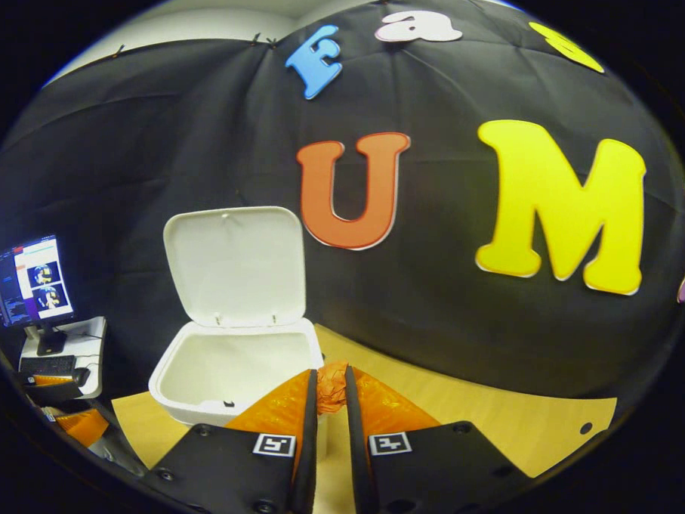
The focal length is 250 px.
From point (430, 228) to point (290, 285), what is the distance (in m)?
0.280

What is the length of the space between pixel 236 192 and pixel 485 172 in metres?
0.768

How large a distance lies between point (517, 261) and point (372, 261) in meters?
0.302

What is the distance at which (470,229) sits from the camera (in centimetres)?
38.4

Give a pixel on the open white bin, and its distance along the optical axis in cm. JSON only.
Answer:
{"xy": [211, 376], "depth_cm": 33.0}

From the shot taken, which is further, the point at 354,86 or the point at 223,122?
the point at 223,122

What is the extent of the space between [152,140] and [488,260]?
106.5 centimetres

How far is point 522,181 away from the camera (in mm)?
300

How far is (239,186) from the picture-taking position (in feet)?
2.648

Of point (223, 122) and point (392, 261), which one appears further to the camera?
point (223, 122)

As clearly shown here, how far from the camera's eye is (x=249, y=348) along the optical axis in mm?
354

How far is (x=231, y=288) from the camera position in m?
0.322

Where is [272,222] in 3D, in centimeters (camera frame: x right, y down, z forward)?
(-9.1, -5.1, 30.2)

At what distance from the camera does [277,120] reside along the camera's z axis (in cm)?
64.6

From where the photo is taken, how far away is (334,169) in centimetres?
54.9

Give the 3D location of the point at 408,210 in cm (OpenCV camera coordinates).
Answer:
(13.1, -10.4, 45.5)

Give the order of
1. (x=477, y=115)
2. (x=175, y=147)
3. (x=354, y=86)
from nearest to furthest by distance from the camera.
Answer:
(x=477, y=115) → (x=354, y=86) → (x=175, y=147)

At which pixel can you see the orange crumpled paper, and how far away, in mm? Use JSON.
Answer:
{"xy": [331, 385], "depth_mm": 116}

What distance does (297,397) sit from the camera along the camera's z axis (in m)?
0.095
